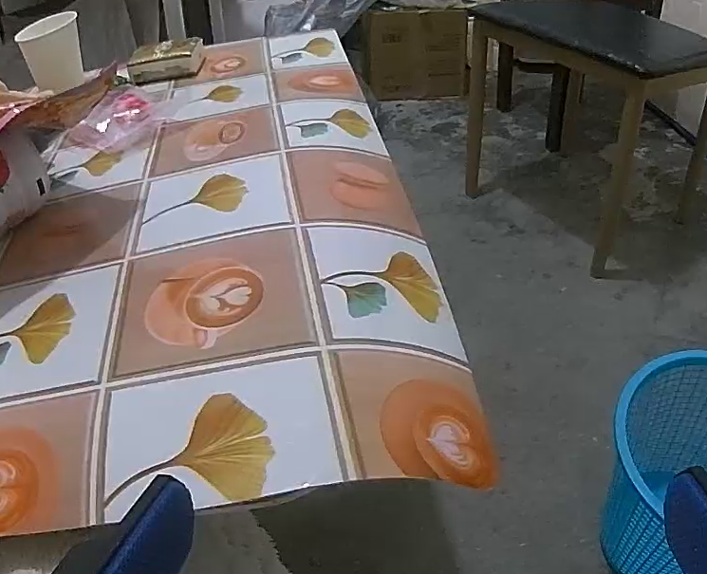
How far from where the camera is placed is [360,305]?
278 mm

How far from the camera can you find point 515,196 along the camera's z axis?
4.031ft

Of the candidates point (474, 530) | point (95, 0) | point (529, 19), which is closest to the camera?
point (474, 530)

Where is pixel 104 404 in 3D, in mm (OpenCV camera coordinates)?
(-108, 49, 233)

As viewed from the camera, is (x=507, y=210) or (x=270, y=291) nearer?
(x=270, y=291)

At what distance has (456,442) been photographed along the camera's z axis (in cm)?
23.3

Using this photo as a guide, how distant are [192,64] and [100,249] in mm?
315

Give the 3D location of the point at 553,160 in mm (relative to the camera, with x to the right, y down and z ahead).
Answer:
(481, -313, 1347)

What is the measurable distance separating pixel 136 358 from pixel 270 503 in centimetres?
9.9

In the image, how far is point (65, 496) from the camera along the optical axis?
0.651 ft

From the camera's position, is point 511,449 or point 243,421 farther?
point 511,449

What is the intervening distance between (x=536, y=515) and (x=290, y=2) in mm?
1633

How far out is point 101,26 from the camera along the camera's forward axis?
1434mm

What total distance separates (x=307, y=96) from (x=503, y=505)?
1.751ft

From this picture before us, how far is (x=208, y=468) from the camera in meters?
0.206

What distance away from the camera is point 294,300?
0.911ft

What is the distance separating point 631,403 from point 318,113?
41.8cm

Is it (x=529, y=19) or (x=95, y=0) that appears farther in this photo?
(x=95, y=0)

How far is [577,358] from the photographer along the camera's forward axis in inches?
34.07

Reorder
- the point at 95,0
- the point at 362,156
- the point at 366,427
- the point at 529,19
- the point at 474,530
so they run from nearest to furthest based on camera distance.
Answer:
1. the point at 366,427
2. the point at 362,156
3. the point at 474,530
4. the point at 529,19
5. the point at 95,0

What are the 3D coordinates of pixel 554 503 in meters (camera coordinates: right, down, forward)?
(0.253, 0.276, 0.679)

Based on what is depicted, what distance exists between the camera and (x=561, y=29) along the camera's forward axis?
0.874 metres

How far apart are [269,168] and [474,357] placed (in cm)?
58.9
